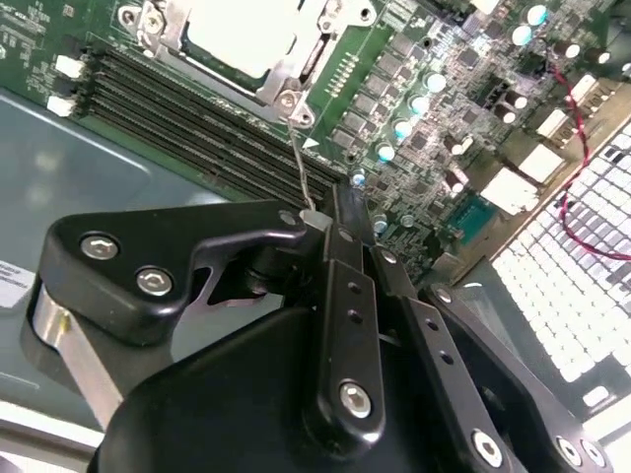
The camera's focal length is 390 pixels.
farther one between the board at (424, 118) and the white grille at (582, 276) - the board
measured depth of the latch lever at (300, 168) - 212 mm
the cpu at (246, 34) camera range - 176 mm
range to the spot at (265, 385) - 66 mm
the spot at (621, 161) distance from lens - 159 mm
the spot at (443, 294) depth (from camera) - 117 mm
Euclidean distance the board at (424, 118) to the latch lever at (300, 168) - 70 mm
